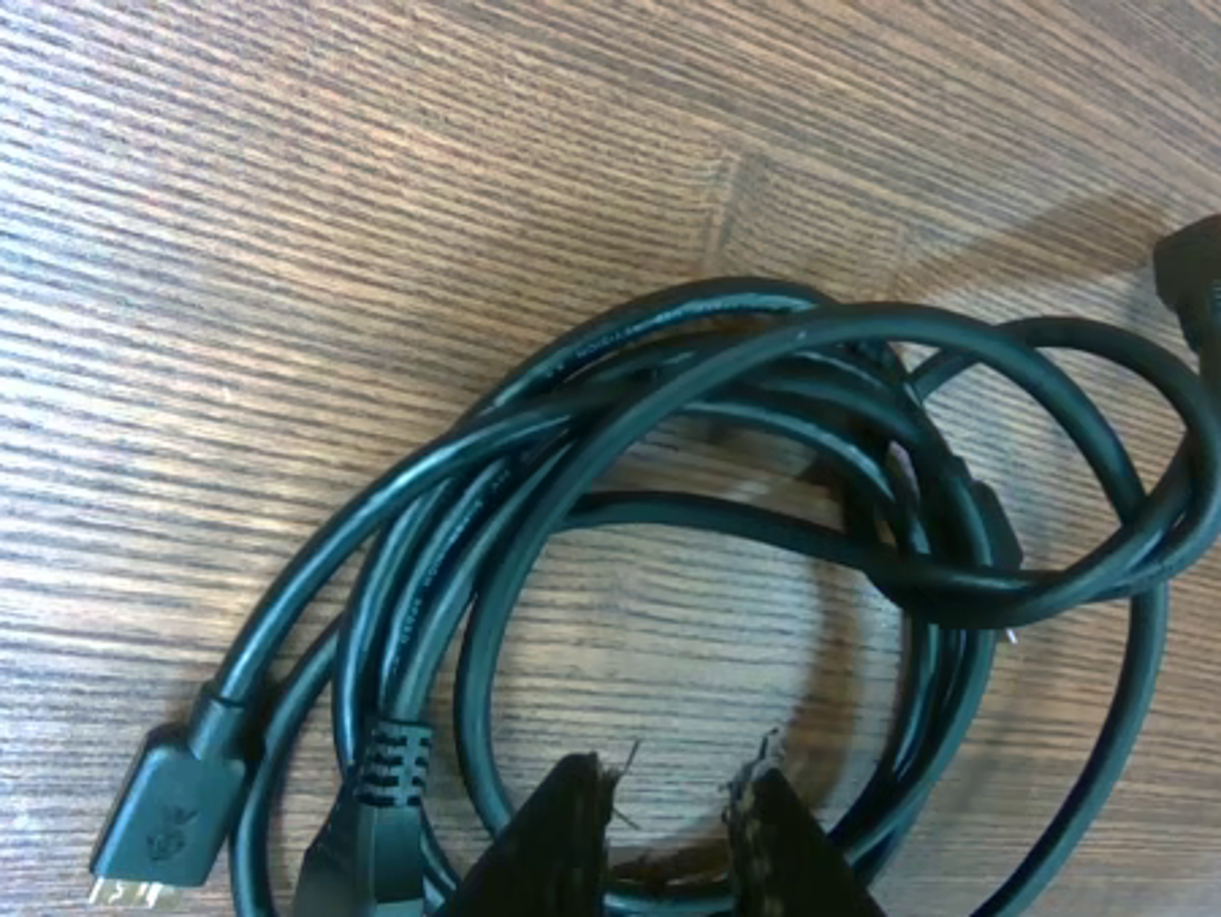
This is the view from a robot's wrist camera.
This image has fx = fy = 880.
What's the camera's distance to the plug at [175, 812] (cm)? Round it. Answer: 12
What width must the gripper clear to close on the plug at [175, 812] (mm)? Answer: 15
